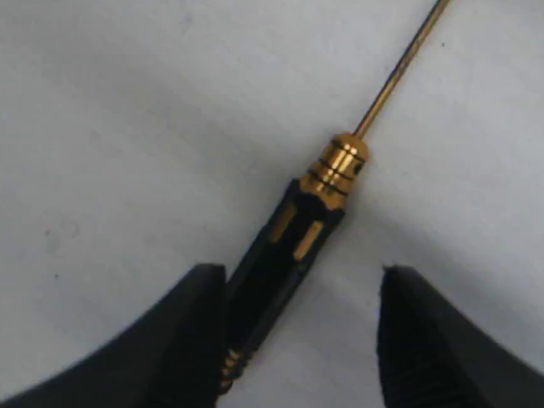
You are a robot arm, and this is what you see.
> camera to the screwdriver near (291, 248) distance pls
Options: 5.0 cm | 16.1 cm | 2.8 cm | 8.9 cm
16.1 cm
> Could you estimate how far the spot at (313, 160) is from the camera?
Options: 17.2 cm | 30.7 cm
17.2 cm
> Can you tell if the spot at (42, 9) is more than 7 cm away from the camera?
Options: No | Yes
Yes
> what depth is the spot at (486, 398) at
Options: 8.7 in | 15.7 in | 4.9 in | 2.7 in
2.7 in
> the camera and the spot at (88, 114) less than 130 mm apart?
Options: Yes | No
No
